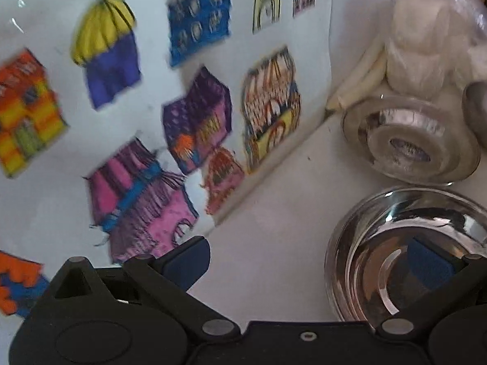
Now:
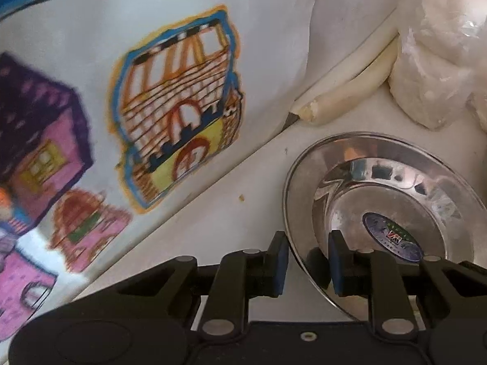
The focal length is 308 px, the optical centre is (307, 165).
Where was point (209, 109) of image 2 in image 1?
[284, 104]
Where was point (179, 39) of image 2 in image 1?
[269, 63]
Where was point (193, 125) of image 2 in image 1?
[277, 113]
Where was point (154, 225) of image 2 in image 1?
[257, 181]
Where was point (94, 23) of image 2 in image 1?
[237, 55]
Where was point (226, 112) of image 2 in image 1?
[292, 106]
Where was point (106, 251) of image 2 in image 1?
[228, 200]
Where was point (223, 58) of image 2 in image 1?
[288, 73]
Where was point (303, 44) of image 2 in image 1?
[326, 62]
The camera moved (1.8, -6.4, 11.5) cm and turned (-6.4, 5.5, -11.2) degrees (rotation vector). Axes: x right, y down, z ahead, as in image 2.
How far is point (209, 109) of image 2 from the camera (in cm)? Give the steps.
Same point in image 1: (284, 104)
Lens distortion: too large to triangulate
Estimated depth ≈ 15.4 cm
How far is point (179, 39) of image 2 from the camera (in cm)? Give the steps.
Same point in image 1: (269, 63)
Lens distortion: too large to triangulate
Estimated depth ≈ 11.0 cm
